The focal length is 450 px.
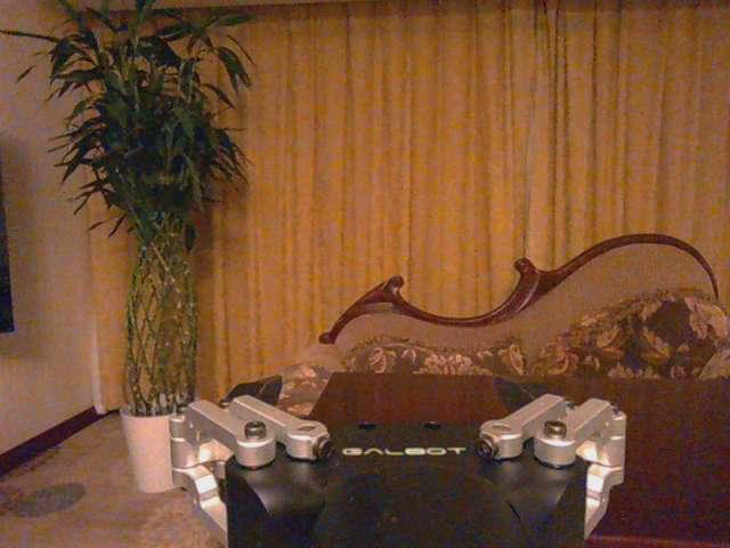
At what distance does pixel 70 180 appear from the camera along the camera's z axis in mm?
2399

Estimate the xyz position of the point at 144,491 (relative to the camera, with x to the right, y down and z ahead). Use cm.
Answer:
(-94.3, 89.7, 189.5)

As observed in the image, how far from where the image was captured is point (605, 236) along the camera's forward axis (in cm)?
236.8

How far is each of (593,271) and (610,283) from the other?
8.7 centimetres

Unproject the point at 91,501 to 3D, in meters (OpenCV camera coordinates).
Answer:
(-1.123, 0.905, 1.822)

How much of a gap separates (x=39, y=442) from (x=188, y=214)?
4.778 ft

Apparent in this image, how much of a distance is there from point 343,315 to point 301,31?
1.591 metres

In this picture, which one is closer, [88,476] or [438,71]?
[88,476]

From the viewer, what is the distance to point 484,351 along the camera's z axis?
1.761 meters

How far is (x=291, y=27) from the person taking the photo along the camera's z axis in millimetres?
2432

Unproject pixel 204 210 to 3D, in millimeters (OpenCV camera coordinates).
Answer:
(-895, -386, 2483)

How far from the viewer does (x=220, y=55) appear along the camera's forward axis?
205.5 centimetres

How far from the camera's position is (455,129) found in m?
2.412

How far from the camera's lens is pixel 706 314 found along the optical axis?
5.312 feet

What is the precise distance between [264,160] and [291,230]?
41.4 cm

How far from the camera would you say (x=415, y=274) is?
8.207 ft

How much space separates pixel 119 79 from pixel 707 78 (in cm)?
281.7

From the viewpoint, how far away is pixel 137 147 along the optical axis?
1.708 m

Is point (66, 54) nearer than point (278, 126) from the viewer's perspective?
Yes

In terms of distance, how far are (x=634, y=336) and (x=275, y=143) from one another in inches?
77.45

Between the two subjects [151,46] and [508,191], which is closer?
[151,46]
